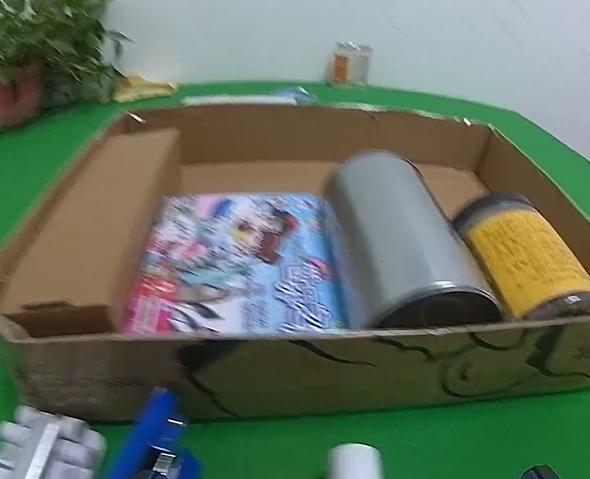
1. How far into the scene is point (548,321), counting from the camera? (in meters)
Point (548,321) sits about 0.193 m away.
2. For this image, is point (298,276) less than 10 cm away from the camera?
nope
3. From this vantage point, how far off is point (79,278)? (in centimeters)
22.2 cm or so.
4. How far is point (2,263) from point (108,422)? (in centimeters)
Just about 12.5 cm.
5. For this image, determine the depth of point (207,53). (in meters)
I'd estimate 0.946 m.
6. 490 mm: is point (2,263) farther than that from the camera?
nope
